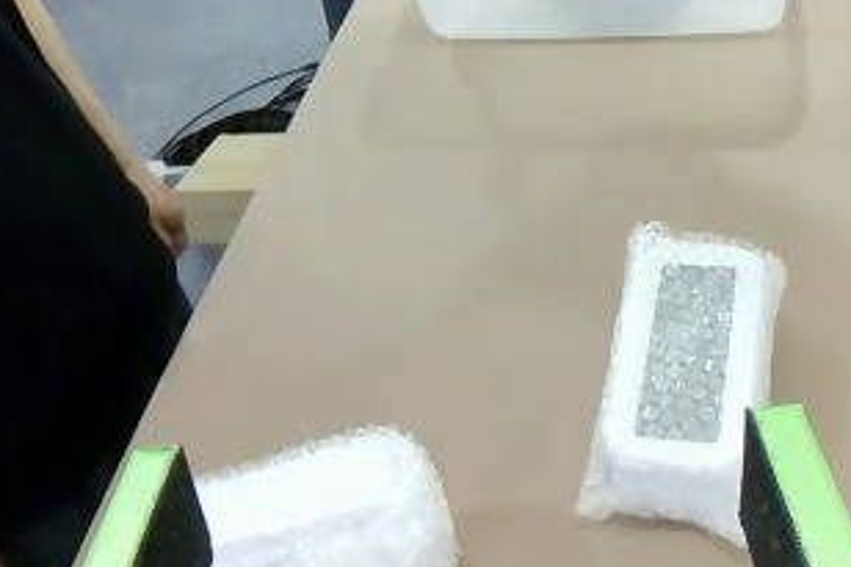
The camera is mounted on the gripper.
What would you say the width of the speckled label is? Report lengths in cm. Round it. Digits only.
4
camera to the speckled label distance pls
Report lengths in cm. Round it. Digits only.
48
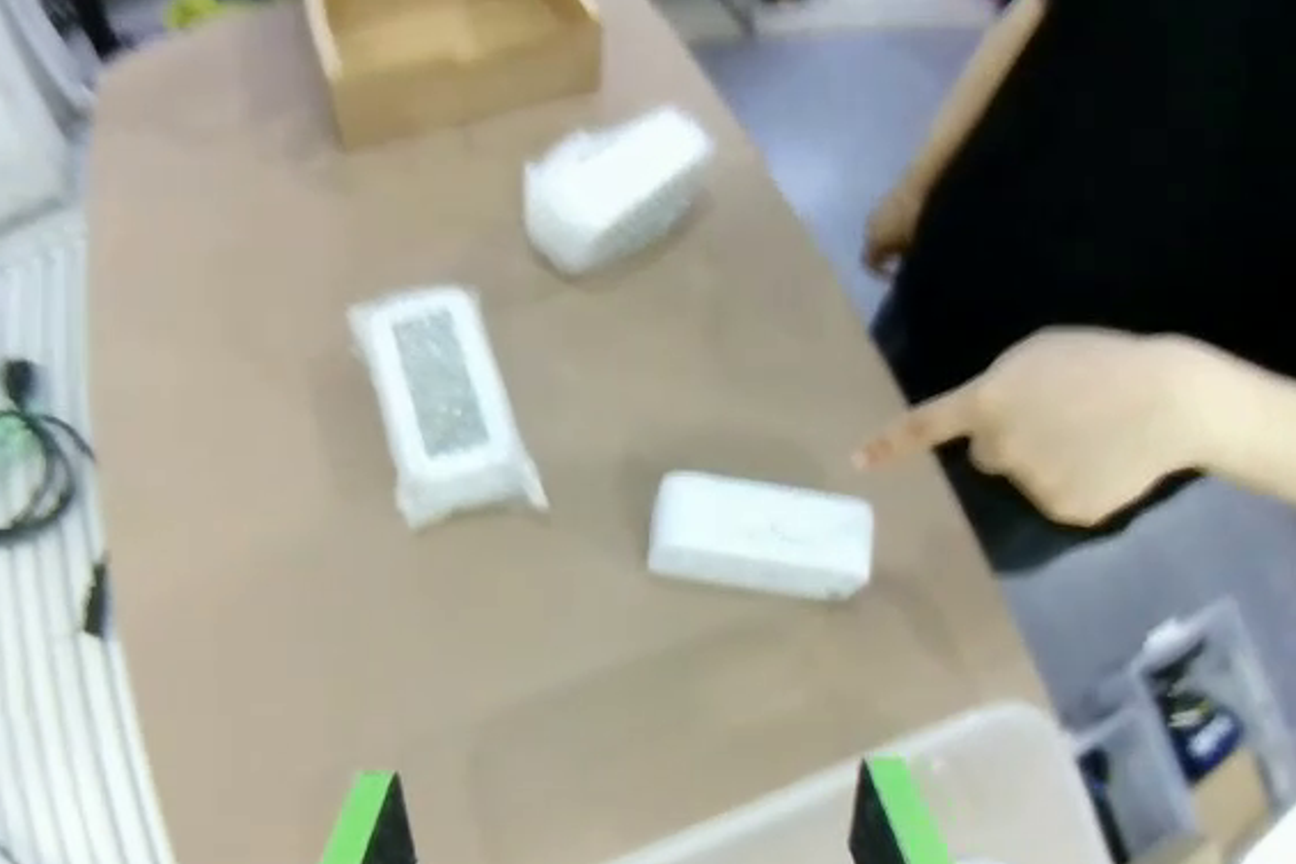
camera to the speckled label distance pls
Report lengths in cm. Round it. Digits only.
51
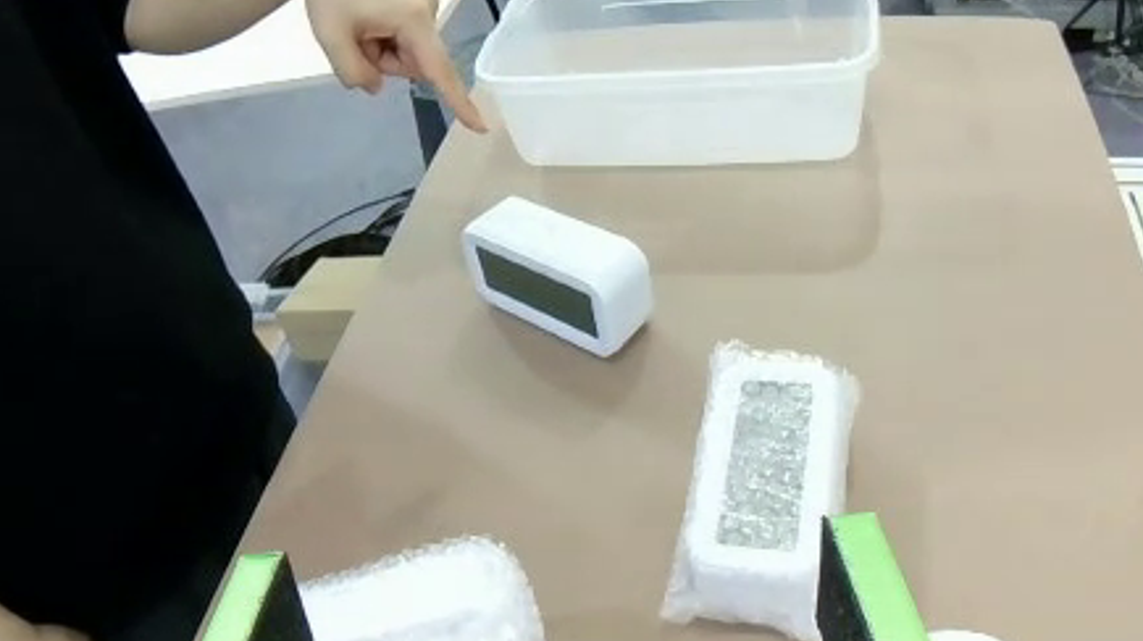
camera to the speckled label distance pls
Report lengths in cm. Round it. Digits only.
48
